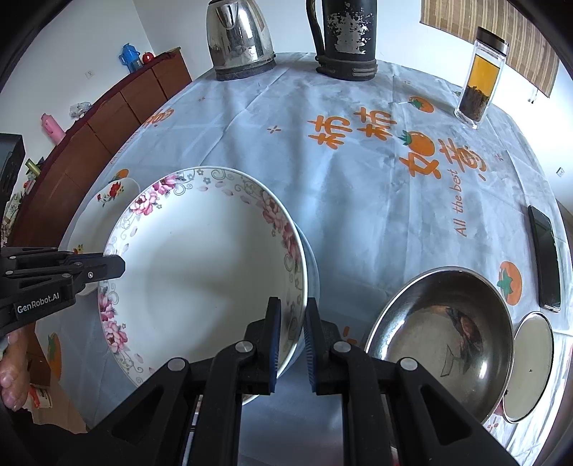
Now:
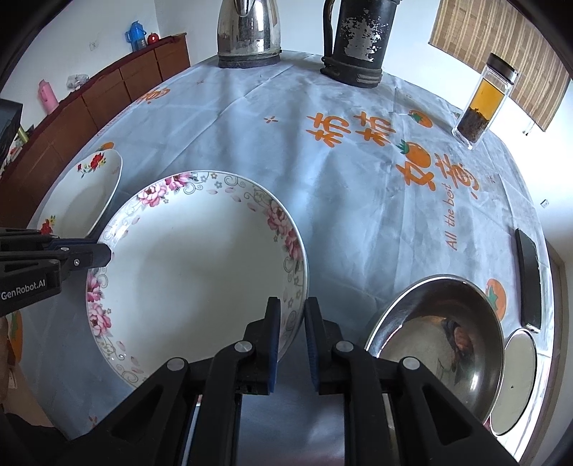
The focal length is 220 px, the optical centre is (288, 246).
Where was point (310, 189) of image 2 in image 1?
[318, 194]
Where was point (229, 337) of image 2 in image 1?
hidden
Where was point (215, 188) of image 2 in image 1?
moved
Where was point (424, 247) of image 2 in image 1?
[432, 237]
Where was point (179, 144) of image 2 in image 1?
[191, 165]
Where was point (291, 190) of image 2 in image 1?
[300, 198]
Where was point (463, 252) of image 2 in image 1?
[473, 237]
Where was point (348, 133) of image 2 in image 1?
[350, 132]
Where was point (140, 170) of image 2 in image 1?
hidden
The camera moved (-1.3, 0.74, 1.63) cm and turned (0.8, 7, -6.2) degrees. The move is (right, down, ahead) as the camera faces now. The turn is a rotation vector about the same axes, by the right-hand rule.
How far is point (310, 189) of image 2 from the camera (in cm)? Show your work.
Same point in image 1: (318, 194)
Lens distortion: small
Corrected for the turn = (318, 194) rotated by (-0.8, -7, 6.2) degrees = (296, 200)
Disparity in x = 296 - 310 = -14 px
Pixels from centre = 296 - 288 = 8 px
Depth = (focal length * move right - pixels from centre * move ahead) / disparity = (220 * (-1.3) - 8 * 1.63) / (-14) = (-286 - 13.04) / (-14) = -299.04 / (-14) = 21.4 cm
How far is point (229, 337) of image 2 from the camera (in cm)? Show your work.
Same point in image 1: hidden, so can't triangulate
Depth ~ 13.8 cm
